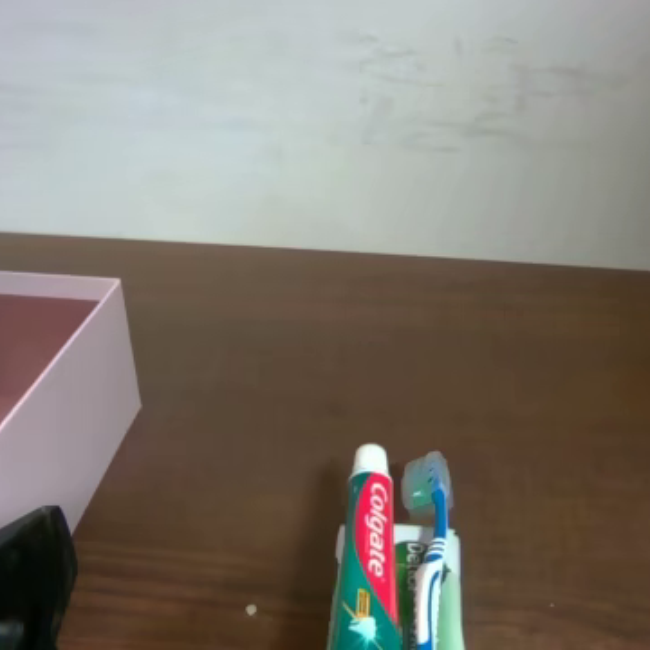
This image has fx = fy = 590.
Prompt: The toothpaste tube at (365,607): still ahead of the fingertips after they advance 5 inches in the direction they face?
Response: nope

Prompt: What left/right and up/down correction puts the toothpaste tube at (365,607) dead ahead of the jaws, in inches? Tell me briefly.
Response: You'd go 0.2 inches right and 4.5 inches down.

